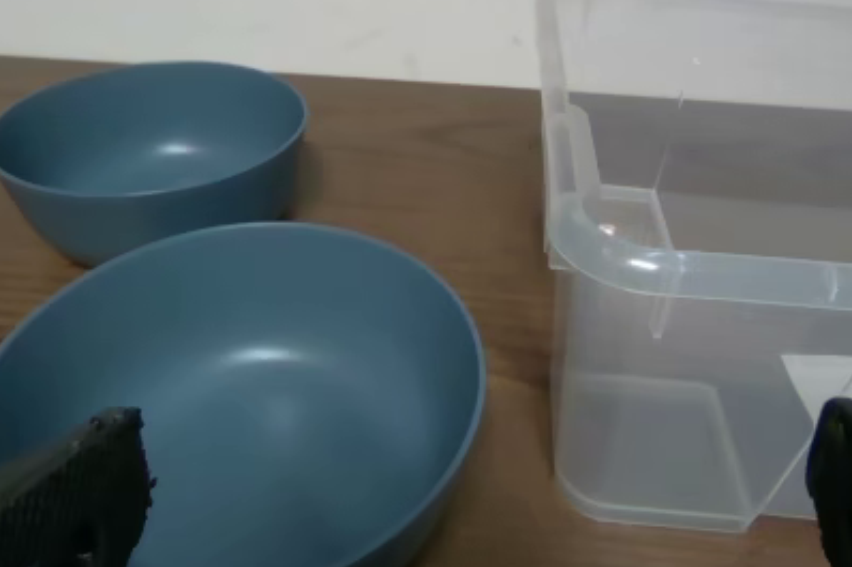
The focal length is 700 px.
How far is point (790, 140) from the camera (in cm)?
44.1
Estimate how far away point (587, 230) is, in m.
0.200
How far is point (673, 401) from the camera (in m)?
0.229
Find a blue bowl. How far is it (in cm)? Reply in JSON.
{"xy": [144, 152], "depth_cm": 46.1}
